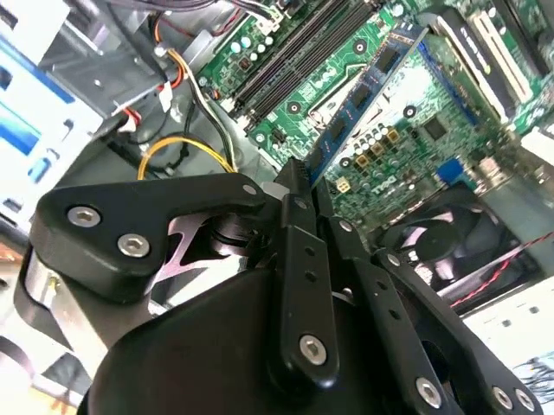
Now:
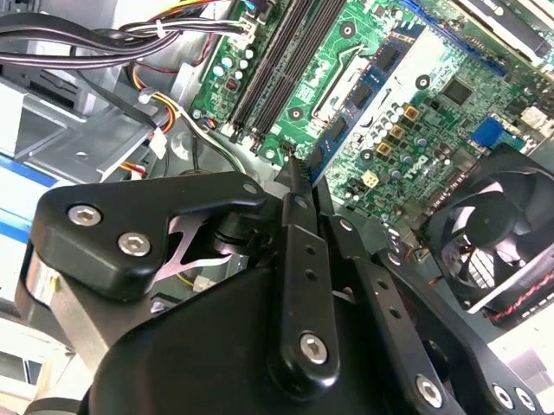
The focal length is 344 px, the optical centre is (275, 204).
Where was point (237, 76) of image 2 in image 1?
[252, 57]
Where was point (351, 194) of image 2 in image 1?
hidden
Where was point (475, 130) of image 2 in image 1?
[440, 166]
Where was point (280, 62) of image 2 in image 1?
[293, 57]
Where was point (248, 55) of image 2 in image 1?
[267, 42]
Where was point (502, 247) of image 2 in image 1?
[441, 265]
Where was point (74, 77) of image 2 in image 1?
[99, 9]
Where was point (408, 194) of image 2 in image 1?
[371, 206]
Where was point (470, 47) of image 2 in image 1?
[455, 94]
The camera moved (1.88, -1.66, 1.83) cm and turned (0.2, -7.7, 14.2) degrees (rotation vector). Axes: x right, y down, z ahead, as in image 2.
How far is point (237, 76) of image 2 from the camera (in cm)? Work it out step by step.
In image 1: (252, 57)
Lens distortion: small
Corrected for the turn = (252, 57) rotated by (-0.2, 7.7, -14.2) degrees = (263, 64)
Shift in x = 263 - 237 = 26 px
Pixels from centre = 263 - 275 = -12 px
Depth = (focal length * move right - pixels from centre * move ahead) / shift = (344 * 1.88 - (-12) * 1.83) / 26 = (646.72 - (-21.96)) / 26 = 668.68 / 26 = 25.7 cm
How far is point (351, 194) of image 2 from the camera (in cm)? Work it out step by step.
In image 1: hidden, so can't triangulate
Estimated depth: about 33.1 cm
